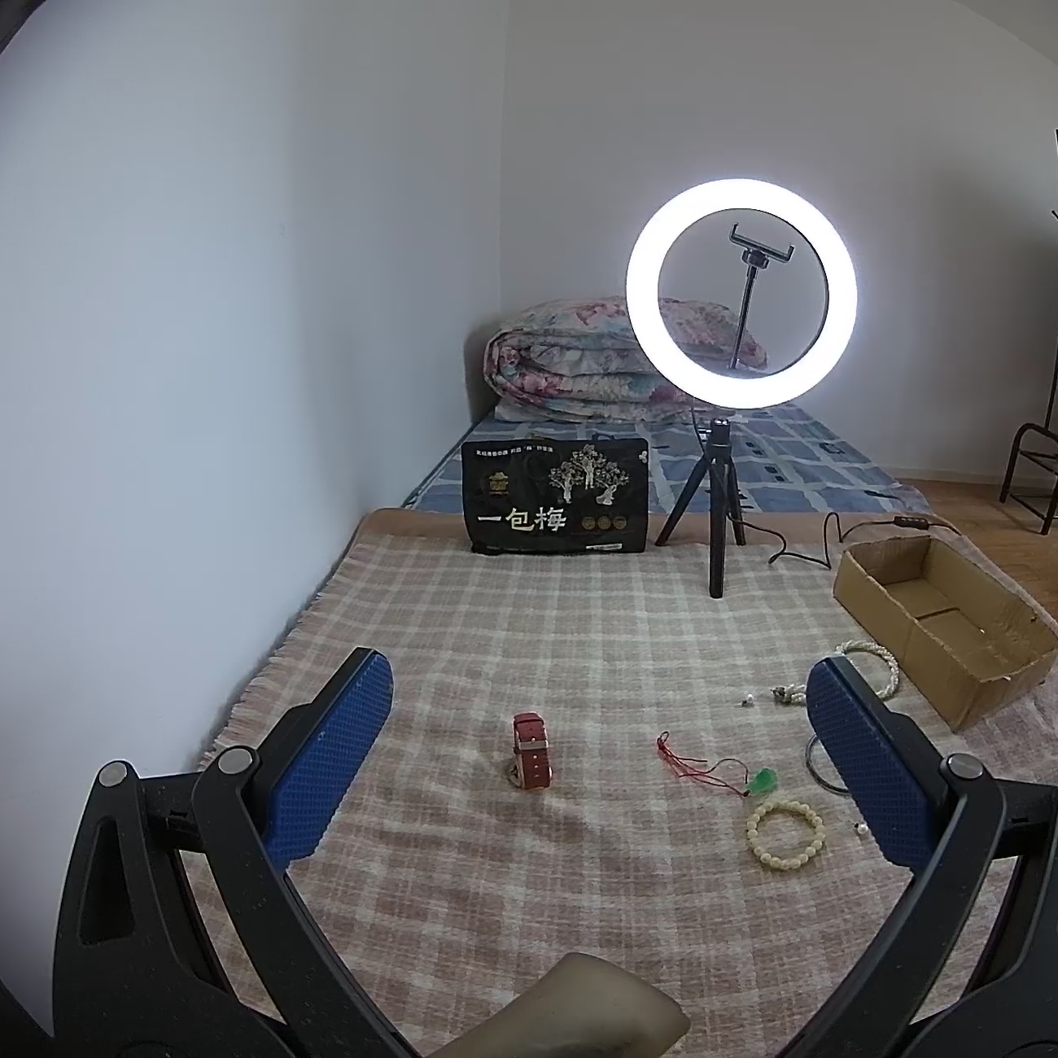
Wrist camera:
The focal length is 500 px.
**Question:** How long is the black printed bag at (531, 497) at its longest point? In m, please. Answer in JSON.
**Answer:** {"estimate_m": 0.232}

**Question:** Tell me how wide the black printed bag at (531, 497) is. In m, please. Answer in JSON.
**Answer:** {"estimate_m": 0.142}

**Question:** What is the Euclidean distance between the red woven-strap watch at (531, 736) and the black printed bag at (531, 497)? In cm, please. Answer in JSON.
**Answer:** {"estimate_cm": 35.4}

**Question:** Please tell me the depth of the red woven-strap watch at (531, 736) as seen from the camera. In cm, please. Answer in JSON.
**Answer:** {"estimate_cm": 31.7}

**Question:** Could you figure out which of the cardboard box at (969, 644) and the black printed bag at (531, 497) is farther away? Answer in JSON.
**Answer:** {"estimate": "black printed bag"}

